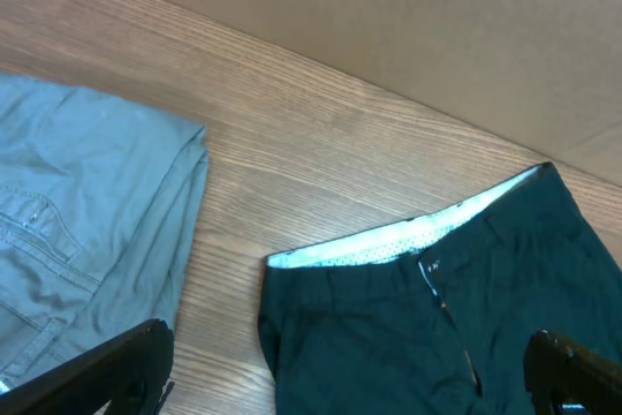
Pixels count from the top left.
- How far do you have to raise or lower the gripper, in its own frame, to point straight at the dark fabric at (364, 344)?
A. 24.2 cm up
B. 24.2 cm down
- B
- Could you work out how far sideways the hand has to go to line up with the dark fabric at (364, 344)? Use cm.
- 1.4 cm right
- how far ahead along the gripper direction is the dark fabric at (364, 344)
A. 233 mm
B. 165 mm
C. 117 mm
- A
